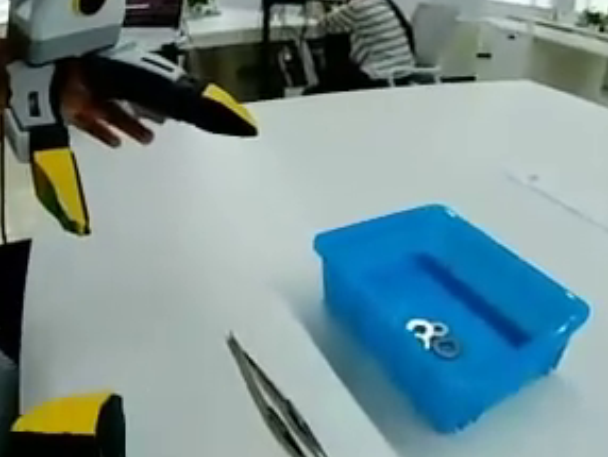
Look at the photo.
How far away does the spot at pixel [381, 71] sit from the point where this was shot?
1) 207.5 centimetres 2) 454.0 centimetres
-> 1) 207.5 centimetres
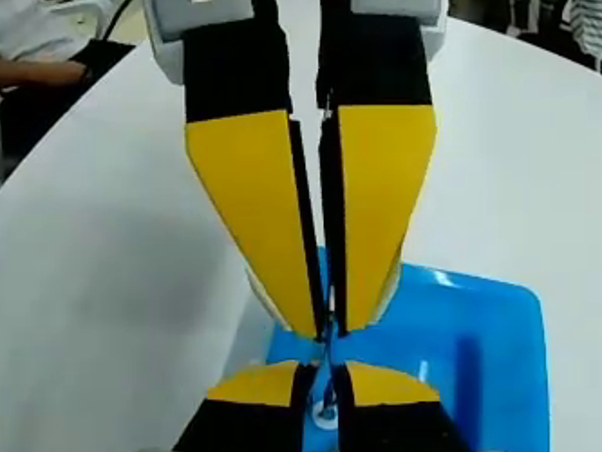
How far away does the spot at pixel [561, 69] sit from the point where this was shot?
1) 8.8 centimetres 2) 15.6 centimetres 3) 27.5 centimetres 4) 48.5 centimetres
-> 4) 48.5 centimetres
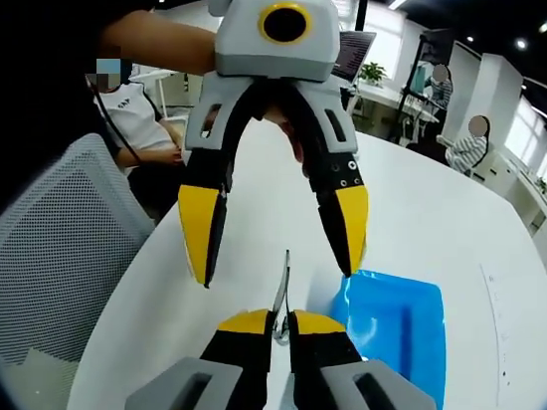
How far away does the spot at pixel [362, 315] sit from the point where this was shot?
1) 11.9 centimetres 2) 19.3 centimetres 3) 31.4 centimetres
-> 2) 19.3 centimetres
